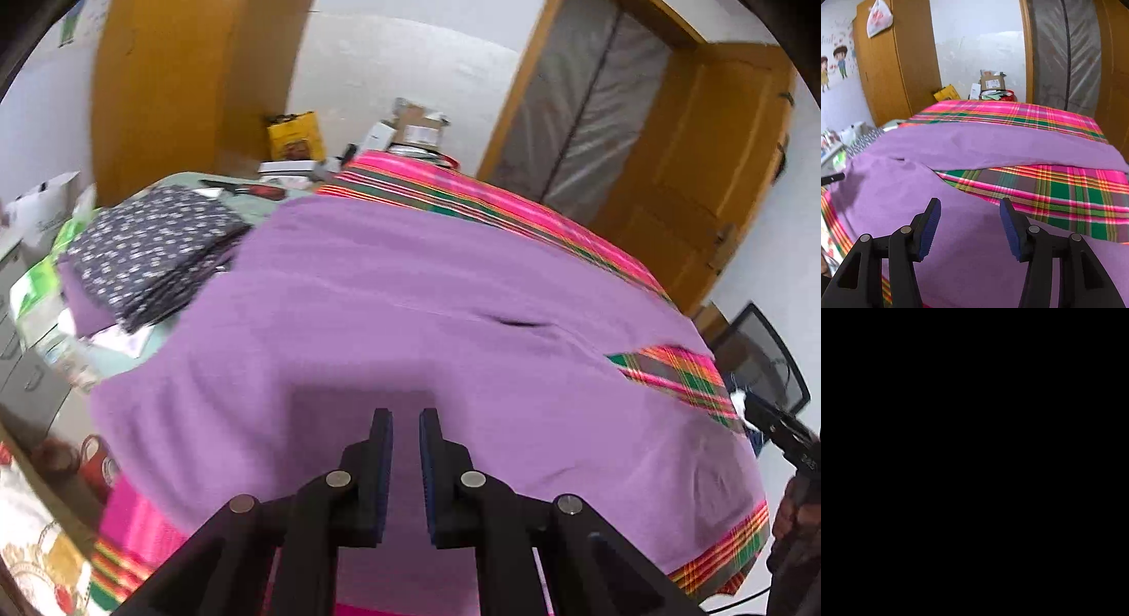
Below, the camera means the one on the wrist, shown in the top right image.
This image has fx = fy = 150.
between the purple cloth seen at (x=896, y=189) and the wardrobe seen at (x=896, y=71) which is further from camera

The wardrobe

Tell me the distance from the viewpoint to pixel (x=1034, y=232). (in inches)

Around 2.7 in

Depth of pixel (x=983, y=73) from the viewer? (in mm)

Around 1253 mm

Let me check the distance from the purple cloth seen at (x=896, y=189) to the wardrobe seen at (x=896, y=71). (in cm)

Around 120.6 cm

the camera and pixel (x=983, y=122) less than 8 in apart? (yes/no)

No

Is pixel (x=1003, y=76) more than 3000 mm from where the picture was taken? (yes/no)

No

